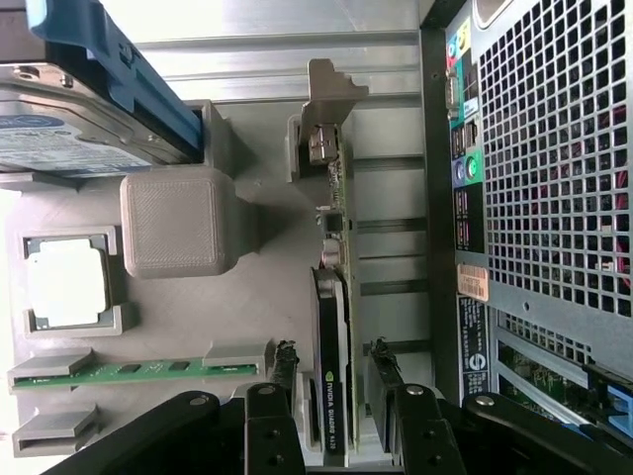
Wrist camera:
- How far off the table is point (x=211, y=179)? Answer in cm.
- about 14.2 cm
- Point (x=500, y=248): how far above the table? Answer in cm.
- about 6.9 cm
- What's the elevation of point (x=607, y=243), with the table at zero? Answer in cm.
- about 13.3 cm
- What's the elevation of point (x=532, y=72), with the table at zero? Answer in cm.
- about 9.9 cm
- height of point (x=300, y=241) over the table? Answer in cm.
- about 0.0 cm
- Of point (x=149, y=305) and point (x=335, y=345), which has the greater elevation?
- point (x=335, y=345)
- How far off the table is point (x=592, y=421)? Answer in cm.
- about 12.7 cm
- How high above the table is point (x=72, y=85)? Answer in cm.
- about 14.1 cm
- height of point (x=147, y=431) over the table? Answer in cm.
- about 16.2 cm
